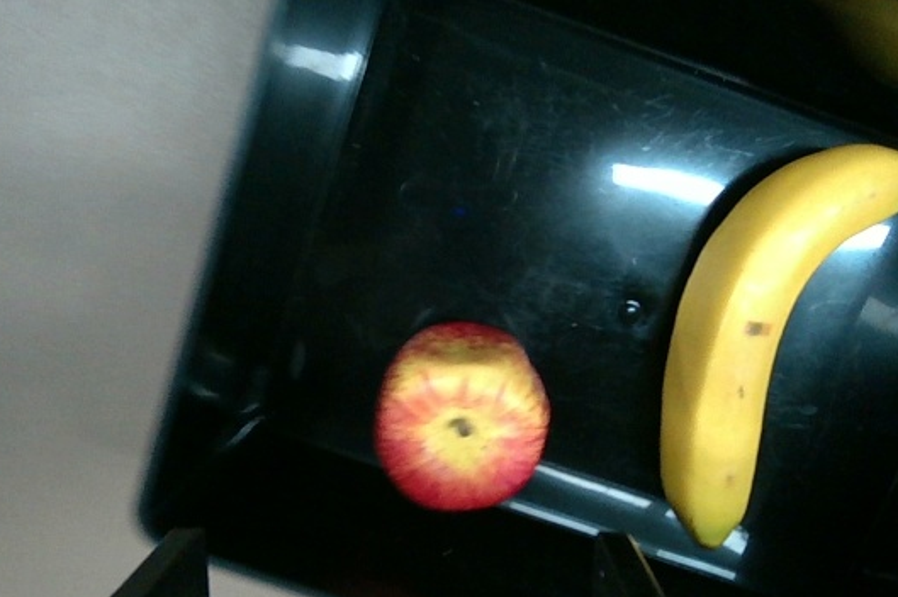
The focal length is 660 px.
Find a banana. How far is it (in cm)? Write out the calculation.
Position in the image: (740, 346)
Edges: (660, 465), (895, 152)
Size in the image = √((895 − 660)² + (465 − 152)²) = 391 px
Actual size ≈ 15.9 cm
Depth = focal length × actual size / size in the image = 660 × 15.9 / 391 = 26.8 cm
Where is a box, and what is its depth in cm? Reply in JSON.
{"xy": [454, 160], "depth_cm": 29.2}
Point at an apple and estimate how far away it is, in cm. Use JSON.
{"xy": [460, 418], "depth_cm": 24.3}
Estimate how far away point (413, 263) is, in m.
0.301
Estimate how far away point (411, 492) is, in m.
0.254
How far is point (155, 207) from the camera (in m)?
0.301
